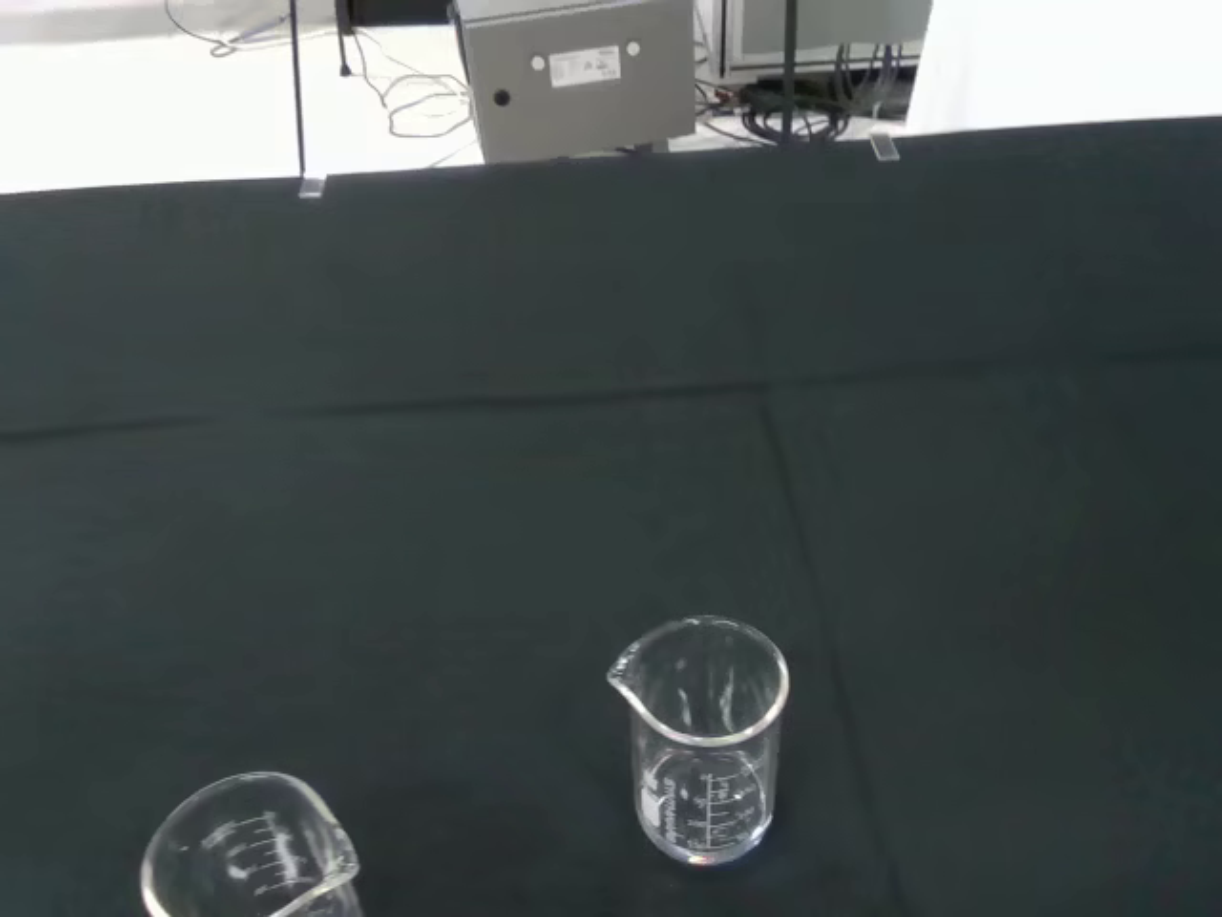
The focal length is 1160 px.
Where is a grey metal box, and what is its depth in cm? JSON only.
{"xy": [569, 77], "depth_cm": 202.6}
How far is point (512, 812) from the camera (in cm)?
54.7
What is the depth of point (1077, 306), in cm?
83.5
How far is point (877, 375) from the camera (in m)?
0.784
